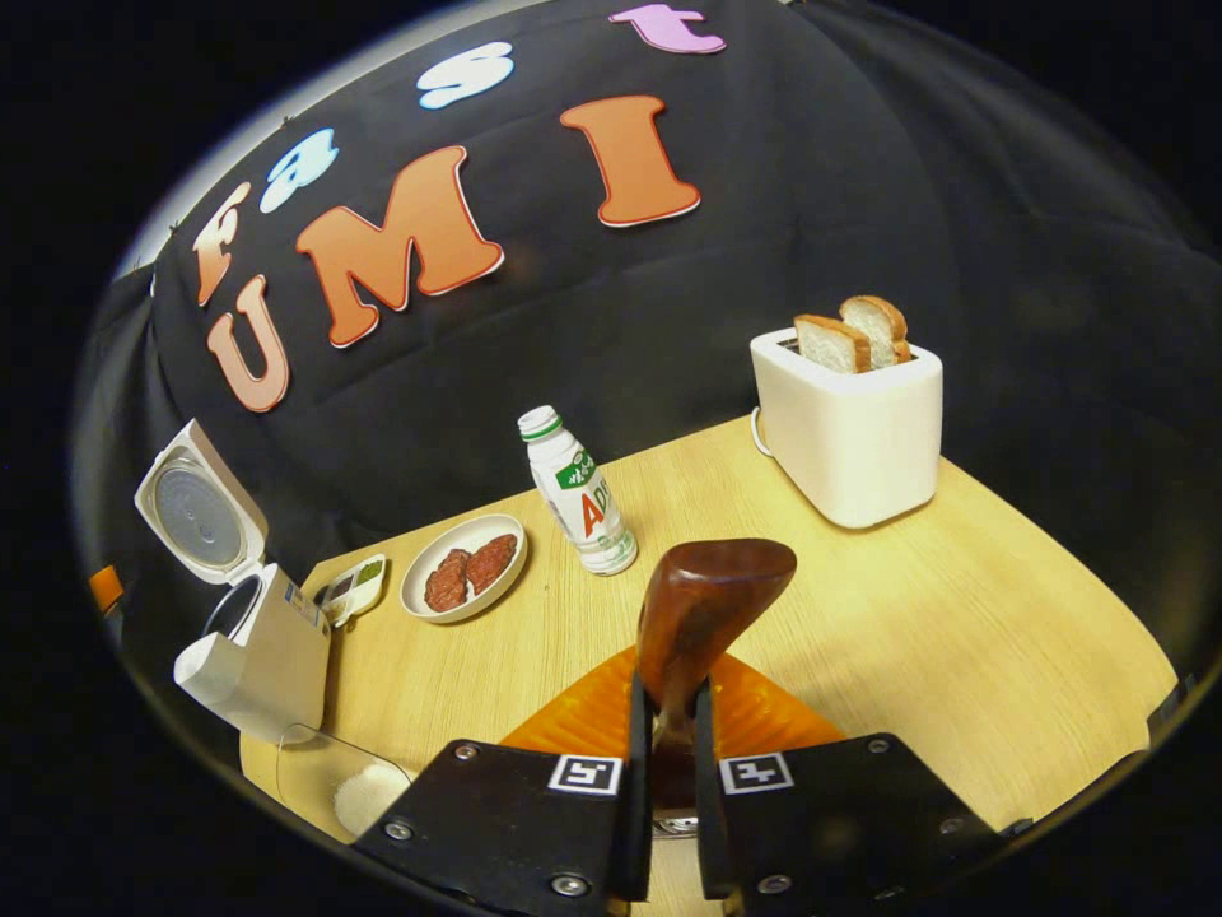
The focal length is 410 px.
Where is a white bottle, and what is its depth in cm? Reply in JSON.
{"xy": [569, 479], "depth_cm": 35.5}
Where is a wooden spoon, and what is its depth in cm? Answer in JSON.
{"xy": [717, 583], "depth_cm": 7.8}
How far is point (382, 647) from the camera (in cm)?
38.9
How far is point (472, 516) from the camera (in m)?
0.629
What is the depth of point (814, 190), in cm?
48.7
